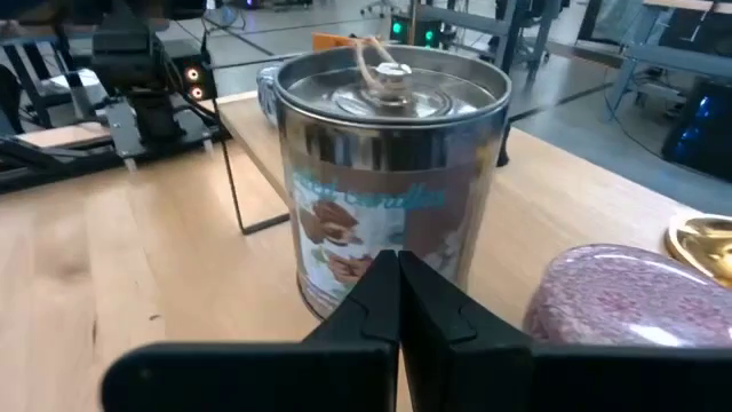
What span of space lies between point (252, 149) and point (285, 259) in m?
0.151

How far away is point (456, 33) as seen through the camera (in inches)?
146.37

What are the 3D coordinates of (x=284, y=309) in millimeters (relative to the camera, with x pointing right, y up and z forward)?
(-71, -95, 330)

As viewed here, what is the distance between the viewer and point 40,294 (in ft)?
1.103

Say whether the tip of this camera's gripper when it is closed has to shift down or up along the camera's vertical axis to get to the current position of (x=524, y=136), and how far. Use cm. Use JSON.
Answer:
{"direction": "up", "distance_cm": 7.0}

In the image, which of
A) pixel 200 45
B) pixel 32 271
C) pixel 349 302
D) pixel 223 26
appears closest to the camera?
pixel 349 302

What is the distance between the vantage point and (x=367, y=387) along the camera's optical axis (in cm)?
3.4

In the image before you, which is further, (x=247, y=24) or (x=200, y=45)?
(x=247, y=24)

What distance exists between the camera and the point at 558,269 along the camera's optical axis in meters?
0.116

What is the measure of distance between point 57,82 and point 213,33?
7.688 ft

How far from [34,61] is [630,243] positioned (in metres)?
3.675

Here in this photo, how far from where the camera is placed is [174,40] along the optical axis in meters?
2.493

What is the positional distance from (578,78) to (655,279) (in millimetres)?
4156

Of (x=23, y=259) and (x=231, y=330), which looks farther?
(x=23, y=259)

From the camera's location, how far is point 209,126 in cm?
59.2

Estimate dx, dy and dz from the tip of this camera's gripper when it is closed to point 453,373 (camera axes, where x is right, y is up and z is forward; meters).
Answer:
(0.004, -0.009, -0.050)

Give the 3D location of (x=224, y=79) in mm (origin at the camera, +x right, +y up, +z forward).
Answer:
(-1244, 1101, 3297)

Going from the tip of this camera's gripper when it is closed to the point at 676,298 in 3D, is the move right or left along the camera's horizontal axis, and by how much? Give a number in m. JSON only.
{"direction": "right", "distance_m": 0.079}

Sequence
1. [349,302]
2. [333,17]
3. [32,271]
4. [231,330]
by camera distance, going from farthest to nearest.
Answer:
[333,17] > [32,271] > [231,330] > [349,302]

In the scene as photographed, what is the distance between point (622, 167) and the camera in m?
2.216

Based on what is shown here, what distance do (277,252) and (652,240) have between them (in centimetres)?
31.3

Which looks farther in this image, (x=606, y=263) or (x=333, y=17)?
(x=333, y=17)

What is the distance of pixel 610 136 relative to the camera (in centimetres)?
254.0

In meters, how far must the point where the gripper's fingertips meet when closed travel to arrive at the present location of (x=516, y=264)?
0.090

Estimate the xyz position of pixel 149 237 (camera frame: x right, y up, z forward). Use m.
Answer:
(-0.234, -0.038, 0.402)

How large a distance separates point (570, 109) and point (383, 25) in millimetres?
2790

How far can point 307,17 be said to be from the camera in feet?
17.175
